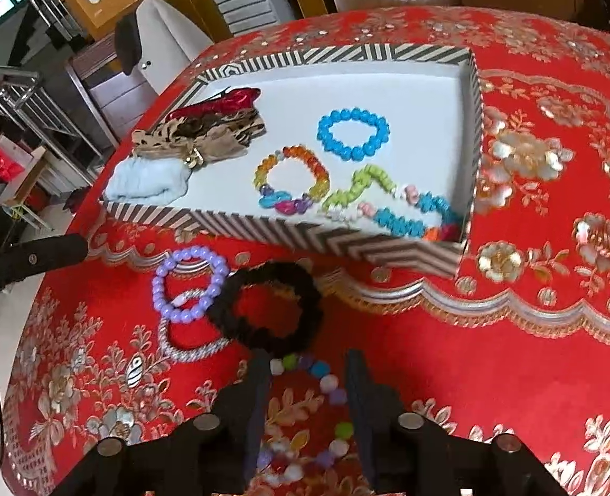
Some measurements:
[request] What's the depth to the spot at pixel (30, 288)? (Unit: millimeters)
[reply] 1749 mm
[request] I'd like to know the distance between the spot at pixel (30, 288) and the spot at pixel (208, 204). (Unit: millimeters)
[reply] 2446 mm
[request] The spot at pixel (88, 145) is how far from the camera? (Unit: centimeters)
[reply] 182.4 cm
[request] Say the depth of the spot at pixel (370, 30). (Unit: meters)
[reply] 0.385 m
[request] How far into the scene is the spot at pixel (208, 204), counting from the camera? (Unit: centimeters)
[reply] 26.8 cm
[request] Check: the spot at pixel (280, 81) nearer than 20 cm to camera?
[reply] No
